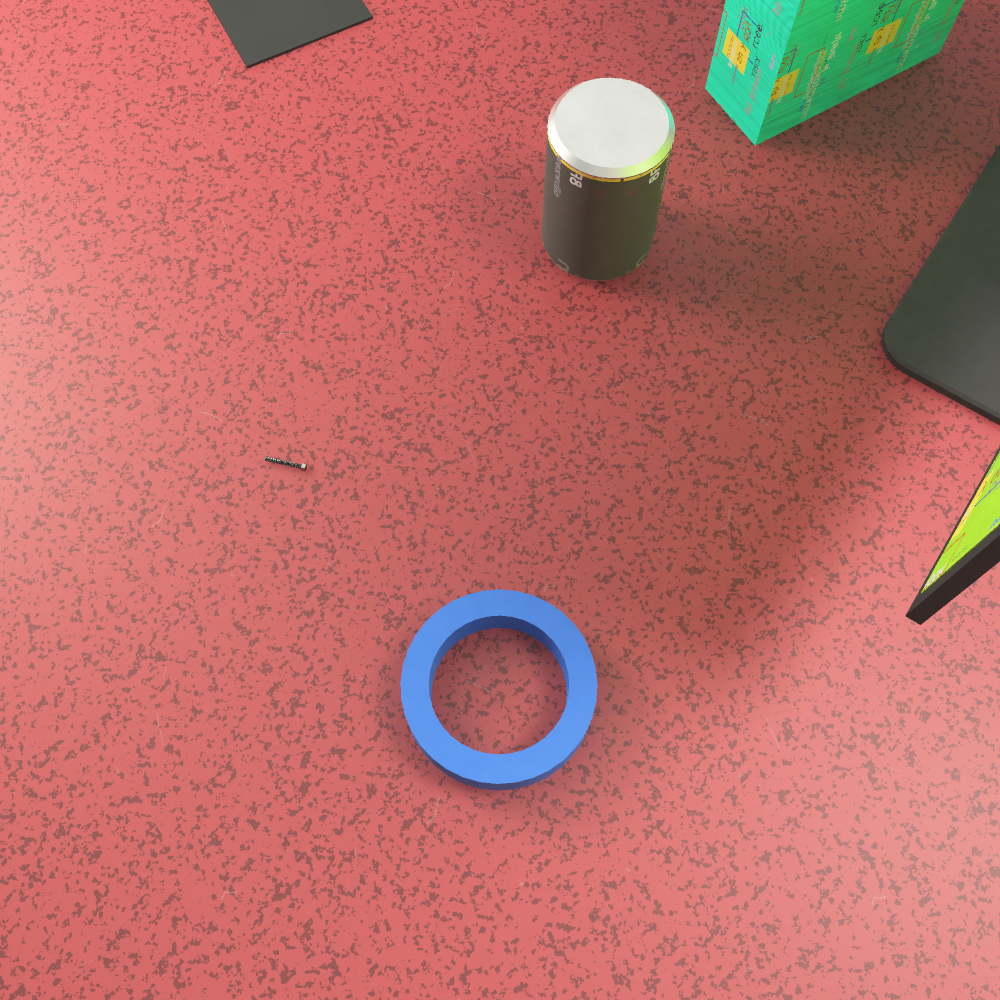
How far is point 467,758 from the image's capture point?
57.6cm

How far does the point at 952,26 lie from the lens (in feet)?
2.65

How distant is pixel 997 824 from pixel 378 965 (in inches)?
13.21

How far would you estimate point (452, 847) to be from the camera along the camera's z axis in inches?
22.91

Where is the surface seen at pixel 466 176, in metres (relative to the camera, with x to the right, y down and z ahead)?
(-0.023, -0.223, 0.754)

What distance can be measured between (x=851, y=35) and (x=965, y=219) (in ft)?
0.47

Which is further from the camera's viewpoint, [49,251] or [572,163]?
[49,251]

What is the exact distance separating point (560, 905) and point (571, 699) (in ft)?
0.35

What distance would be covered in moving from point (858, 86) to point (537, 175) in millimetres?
238

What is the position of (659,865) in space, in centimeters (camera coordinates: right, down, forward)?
(8.4, 19.3, 57.8)

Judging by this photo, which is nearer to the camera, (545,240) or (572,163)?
(572,163)

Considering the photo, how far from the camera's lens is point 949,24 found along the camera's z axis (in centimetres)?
76.9

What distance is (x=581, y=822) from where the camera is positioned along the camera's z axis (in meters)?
0.59

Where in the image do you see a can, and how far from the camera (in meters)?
(604, 177), 0.622 meters

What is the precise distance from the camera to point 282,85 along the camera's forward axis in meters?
0.79

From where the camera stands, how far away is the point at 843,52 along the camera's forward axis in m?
0.72

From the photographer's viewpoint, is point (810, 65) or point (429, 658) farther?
point (810, 65)

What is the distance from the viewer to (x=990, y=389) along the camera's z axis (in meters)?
0.68
